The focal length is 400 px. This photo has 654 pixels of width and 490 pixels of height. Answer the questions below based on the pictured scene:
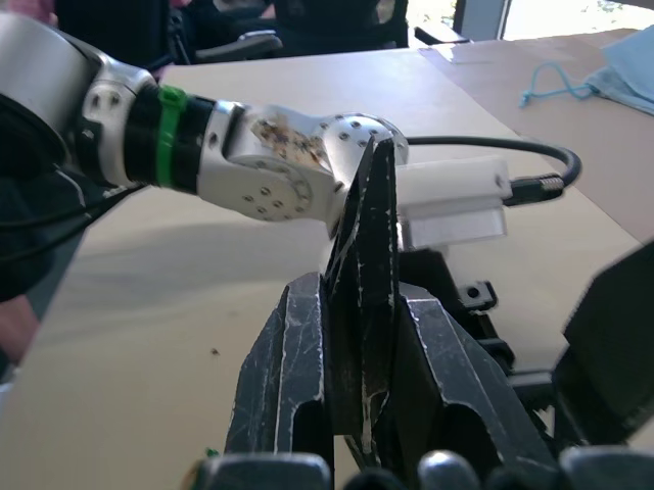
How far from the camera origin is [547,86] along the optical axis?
499mm

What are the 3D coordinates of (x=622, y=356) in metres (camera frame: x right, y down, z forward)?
(0.069, 0.026, 0.093)

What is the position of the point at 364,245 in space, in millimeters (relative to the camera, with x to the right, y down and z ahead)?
(7, 0, 76)

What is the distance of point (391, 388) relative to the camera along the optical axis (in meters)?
0.08

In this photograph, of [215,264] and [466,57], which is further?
[466,57]

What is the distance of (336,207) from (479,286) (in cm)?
8.9

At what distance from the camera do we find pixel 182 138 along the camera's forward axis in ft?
0.71

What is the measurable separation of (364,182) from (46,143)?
201 mm

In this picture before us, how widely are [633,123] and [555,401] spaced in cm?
42.3

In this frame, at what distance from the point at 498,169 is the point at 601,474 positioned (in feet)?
0.33

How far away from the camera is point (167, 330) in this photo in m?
0.23

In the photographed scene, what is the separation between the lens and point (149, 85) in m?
0.22

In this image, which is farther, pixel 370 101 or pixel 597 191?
pixel 370 101

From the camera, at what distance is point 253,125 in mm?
223

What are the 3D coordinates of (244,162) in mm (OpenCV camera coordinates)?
(-46, -45, 218)

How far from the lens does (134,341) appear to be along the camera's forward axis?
0.22 meters

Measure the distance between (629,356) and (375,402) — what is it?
61 millimetres

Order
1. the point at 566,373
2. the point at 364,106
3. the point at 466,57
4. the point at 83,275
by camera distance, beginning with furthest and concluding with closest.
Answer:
1. the point at 466,57
2. the point at 364,106
3. the point at 83,275
4. the point at 566,373

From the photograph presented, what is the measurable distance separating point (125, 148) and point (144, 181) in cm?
2.2

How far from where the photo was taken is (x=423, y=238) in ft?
0.46

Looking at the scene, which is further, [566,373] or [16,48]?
[16,48]

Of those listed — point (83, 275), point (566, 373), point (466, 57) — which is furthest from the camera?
point (466, 57)

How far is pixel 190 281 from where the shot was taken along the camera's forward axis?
261 millimetres
